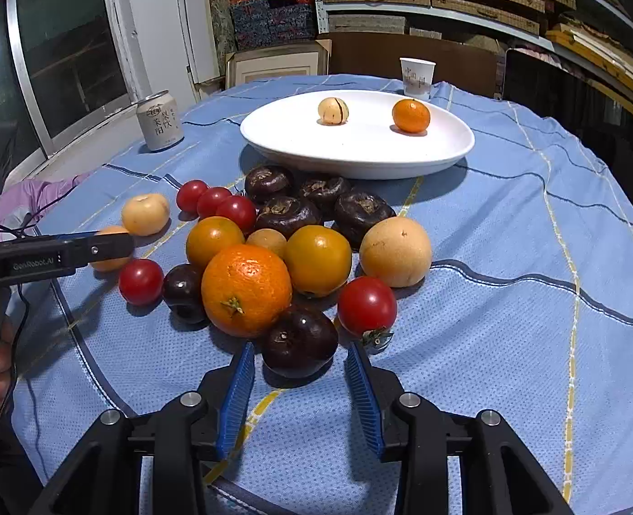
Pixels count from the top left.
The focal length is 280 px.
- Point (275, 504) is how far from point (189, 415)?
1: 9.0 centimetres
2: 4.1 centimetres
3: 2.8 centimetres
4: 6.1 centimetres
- 4
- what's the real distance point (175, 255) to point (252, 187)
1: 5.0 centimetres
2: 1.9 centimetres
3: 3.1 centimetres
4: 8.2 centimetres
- 4
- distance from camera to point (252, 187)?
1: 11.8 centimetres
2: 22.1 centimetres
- 2
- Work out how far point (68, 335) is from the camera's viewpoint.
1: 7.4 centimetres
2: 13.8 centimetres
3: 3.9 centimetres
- 2
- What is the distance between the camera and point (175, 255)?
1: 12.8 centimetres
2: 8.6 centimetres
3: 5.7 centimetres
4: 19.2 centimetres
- 4
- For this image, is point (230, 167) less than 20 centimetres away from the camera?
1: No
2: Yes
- 1
